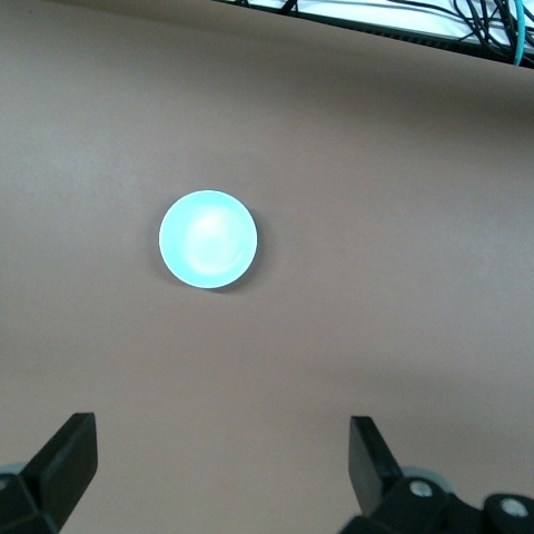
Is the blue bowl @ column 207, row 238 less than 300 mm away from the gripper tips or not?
nope

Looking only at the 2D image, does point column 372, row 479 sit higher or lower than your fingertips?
lower

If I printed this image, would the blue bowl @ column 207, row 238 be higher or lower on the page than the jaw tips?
higher

